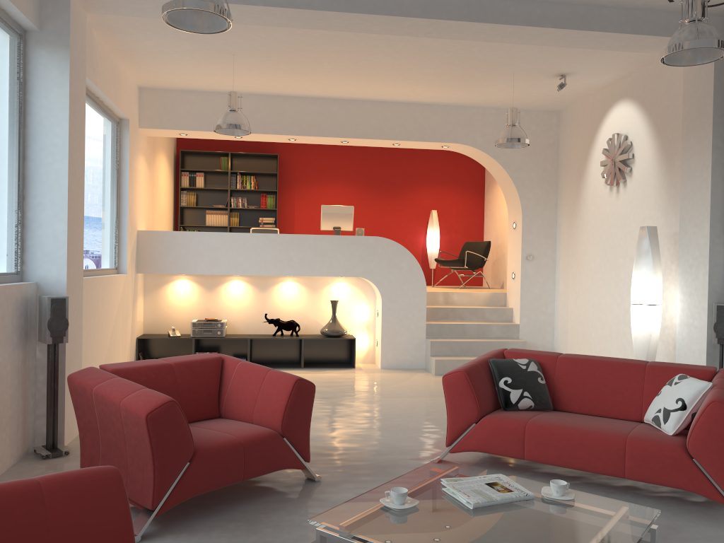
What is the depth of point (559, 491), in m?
2.945
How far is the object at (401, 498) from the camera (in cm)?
283.4
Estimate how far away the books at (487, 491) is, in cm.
300.0
